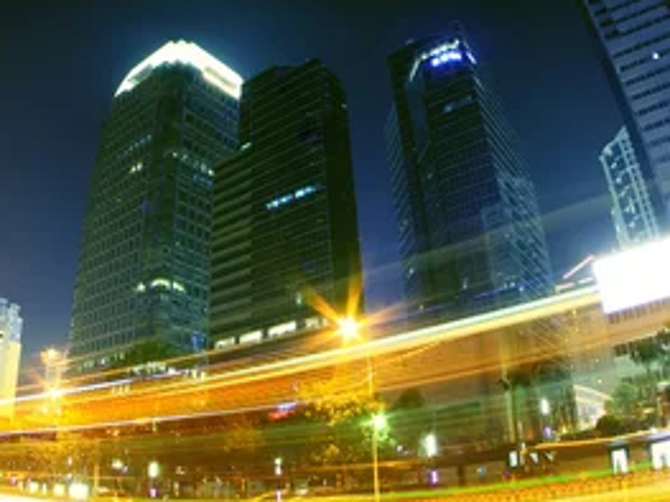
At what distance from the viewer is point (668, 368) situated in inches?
2769

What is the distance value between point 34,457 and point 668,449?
212ft

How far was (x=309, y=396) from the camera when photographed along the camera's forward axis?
5276 centimetres

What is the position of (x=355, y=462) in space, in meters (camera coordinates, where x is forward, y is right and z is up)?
(50.64, 1.23, -15.97)

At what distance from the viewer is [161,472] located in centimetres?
6783

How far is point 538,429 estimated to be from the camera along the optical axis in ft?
244

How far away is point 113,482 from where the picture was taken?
59.9 metres

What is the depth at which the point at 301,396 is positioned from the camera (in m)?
53.8

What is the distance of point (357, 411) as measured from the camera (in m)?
51.1

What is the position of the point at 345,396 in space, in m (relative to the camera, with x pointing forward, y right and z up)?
(50.27, 0.47, -10.92)

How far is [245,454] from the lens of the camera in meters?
60.7

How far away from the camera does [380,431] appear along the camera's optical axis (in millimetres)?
53048

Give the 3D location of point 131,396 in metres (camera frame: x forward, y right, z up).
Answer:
(66.04, -21.11, -14.76)
